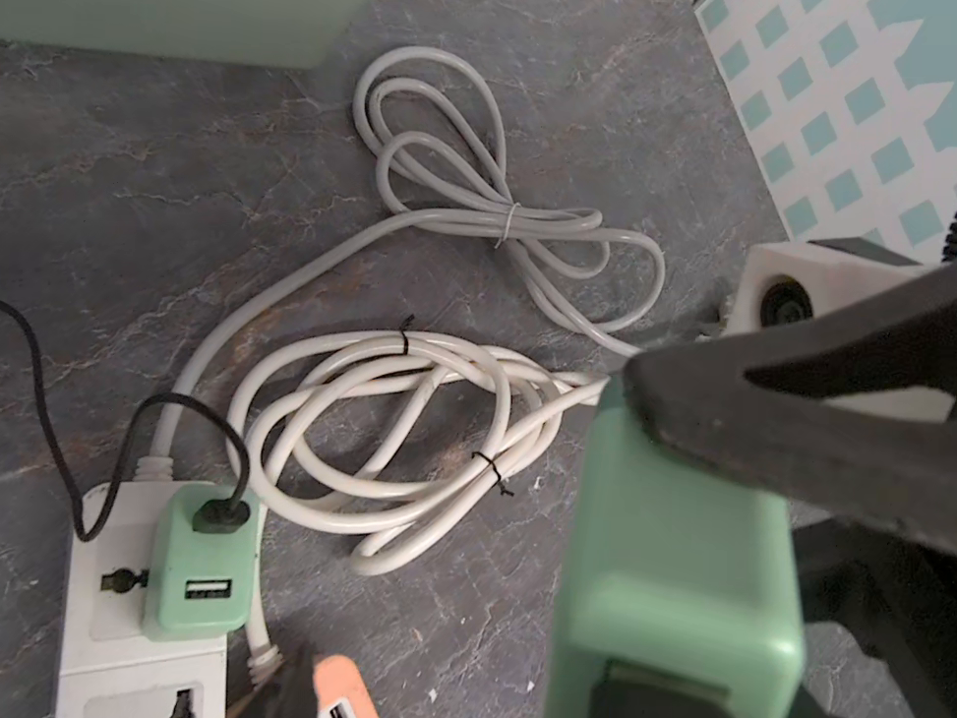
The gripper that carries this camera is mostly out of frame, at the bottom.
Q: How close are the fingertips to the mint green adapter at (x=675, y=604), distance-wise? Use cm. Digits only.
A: 3.5
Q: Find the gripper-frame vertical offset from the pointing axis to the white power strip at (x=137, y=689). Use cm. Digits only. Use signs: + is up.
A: -10.4
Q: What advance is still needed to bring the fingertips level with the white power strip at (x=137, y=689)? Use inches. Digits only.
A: 3.1
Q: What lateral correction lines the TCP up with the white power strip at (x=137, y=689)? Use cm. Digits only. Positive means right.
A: -12.5
